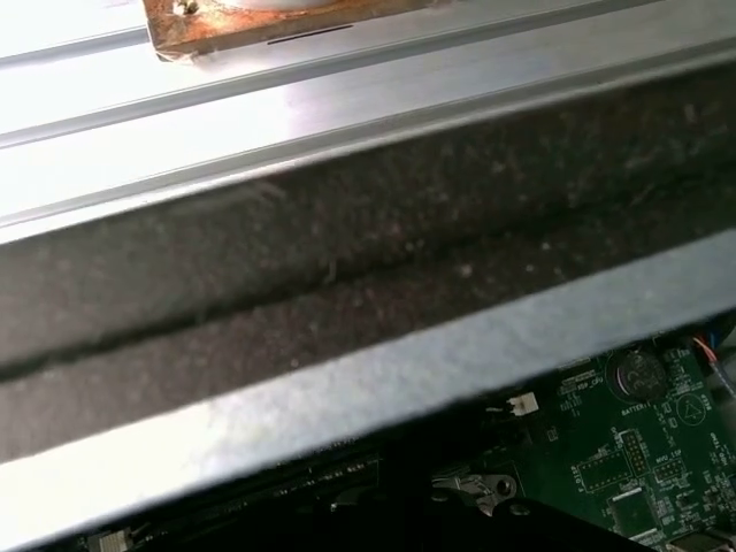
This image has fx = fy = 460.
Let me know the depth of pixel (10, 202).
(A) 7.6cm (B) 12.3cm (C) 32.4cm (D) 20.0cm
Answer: (D)
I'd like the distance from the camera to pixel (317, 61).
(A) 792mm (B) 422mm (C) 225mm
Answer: (C)
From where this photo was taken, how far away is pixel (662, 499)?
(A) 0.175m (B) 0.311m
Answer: (A)
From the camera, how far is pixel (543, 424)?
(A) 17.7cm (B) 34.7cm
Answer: (A)
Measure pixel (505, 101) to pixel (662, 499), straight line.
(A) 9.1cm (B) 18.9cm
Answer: (B)
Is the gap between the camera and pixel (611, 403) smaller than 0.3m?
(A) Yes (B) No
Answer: (A)
